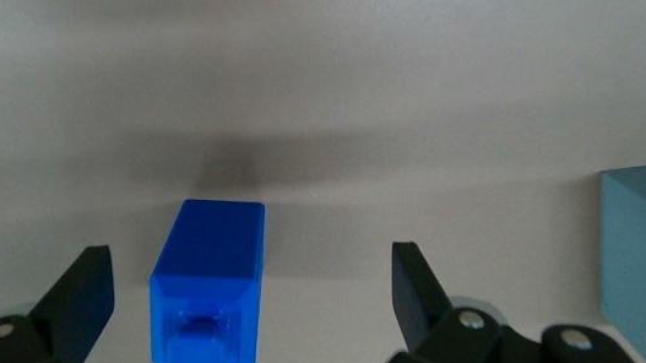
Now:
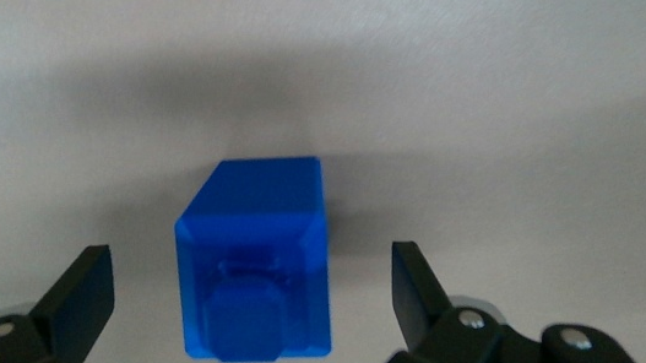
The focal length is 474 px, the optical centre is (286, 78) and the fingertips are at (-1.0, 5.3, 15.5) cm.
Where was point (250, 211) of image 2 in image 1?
[204, 274]
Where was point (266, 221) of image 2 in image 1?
[215, 285]
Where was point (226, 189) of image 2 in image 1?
[187, 243]
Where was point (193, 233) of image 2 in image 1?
[162, 288]
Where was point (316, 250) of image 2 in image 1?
[250, 305]
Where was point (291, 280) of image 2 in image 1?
[230, 324]
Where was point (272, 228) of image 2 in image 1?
[219, 290]
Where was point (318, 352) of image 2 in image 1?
out of view
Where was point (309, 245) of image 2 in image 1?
[245, 303]
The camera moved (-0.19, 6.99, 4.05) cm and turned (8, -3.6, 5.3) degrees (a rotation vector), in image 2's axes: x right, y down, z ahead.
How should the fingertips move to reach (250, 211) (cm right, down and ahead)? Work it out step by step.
Same point in image 1: (204, 274)
Lens distortion: small
With the camera's turn undone = (204, 274) rotated by (-8, 3.6, -5.3) degrees = (252, 361)
Shift in y = 361 - 211 = 150 px
Pixels from centre = 361 - 78 = 283 px
Depth = (focal length * move down - pixels from centre * move ahead) / shift = (474 * 6.99 - 283 * 4.05) / 150 = (3313.26 - 1146.15) / 150 = 2167.11 / 150 = 14.4 cm
Right of the camera = (x - centre x) * depth / focal length = (250 - 286) * 14.4 / 474 = -1.1 cm
Down from the camera = (y - centre y) * depth / focal length = (211 - 78) * 14.4 / 474 = 4.0 cm
Offset = (right, down, depth) - fingertips = (-1.1, 4.0, 14.4) - (-1.0, 5.3, 15.5) = (-0.1, -1.3, -1.1) cm
Between the fingers? maybe
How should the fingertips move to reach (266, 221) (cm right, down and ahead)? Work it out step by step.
Same point in image 1: (215, 285)
Lens distortion: small
With the camera's turn undone = (215, 285) rotated by (-8, 3.6, -5.3) degrees = (265, 373)
Shift in y = 373 - 221 = 152 px
Pixels from centre = 373 - 78 = 295 px
Depth = (focal length * move down - pixels from centre * move ahead) / shift = (474 * 6.99 - 295 * 4.05) / 152 = (3313.26 - 1194.75) / 152 = 2118.51 / 152 = 13.9 cm
Right of the camera = (x - centre x) * depth / focal length = (266 - 286) * 13.9 / 474 = -0.6 cm
Down from the camera = (y - centre y) * depth / focal length = (221 - 78) * 13.9 / 474 = 4.2 cm
Offset = (right, down, depth) - fingertips = (-0.6, 4.2, 13.9) - (-1.0, 5.3, 15.5) = (0.4, -1.1, -1.6) cm
Between the fingers? maybe
